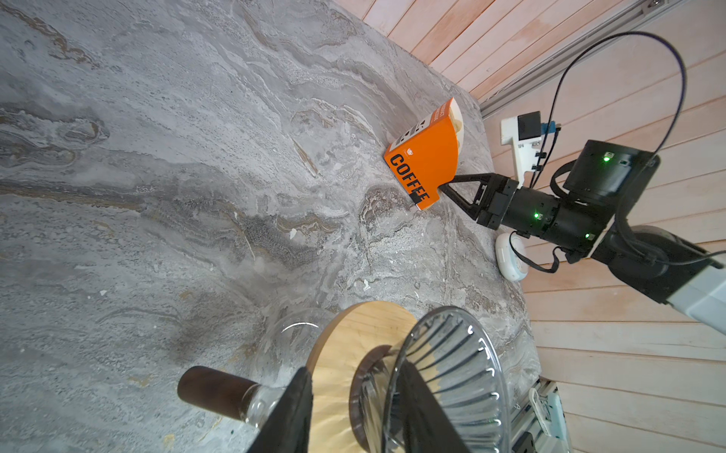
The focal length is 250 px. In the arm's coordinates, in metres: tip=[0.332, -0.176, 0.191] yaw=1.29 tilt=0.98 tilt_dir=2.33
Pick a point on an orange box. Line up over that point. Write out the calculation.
Orange box: pixel (422, 156)
Going straight down, the gripper lands at: (232, 349)
Error right in the picture ≈ 0.215 m
Error up in the picture ≈ 0.242 m
Picture right, in the arm's axes = (cos(yaw), sin(yaw)) = (cos(1.29), sin(1.29)) = (0.277, 0.961)
Picture up, in the arm's axes = (-sin(yaw), cos(yaw)) = (-0.961, 0.277)
Move = error right × picture right + error up × picture up = 0.215 × (0.277, 0.961) + 0.242 × (-0.961, 0.277) = (-0.173, 0.274) m
New position = tip + move = (0.332, -0.176) + (-0.173, 0.274) = (0.159, 0.098) m
Distance to move = √((-0.173)² + 0.274²) = 0.324 m
Lined up already (within 0.02 m)? 0.324 ≥ 0.02, so no
